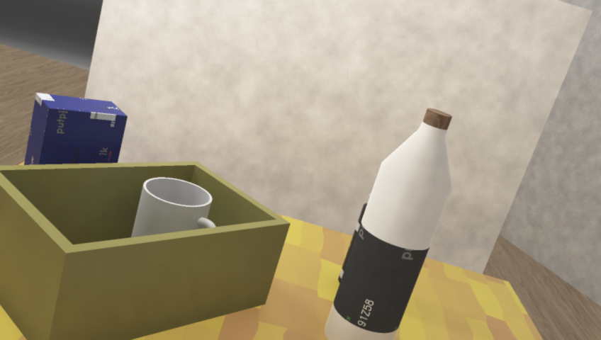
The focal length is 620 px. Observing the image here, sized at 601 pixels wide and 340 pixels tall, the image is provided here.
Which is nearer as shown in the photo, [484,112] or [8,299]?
[8,299]

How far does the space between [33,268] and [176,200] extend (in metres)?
0.246

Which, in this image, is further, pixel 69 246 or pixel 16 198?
pixel 16 198

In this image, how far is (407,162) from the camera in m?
0.710

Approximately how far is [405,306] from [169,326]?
0.926ft

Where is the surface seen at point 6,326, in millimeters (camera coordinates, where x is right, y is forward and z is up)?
(-298, 633, -159)

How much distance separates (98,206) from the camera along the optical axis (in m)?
0.802

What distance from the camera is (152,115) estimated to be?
127.0 cm

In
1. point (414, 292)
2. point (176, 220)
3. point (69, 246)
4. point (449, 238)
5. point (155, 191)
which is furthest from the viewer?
point (449, 238)

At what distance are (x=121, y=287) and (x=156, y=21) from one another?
0.721 m

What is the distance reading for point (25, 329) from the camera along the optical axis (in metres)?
0.625

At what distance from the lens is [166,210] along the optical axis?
2.440 ft

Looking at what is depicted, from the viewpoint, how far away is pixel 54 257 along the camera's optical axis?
0.581 m

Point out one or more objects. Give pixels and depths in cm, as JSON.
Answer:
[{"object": "bottle", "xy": [394, 236], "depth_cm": 72.0}]

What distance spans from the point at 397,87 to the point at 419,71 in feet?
0.169

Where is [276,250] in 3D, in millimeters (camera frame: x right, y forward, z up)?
(-30, 792, -102)

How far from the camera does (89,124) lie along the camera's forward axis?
32.06 inches

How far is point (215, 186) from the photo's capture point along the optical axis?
864 millimetres
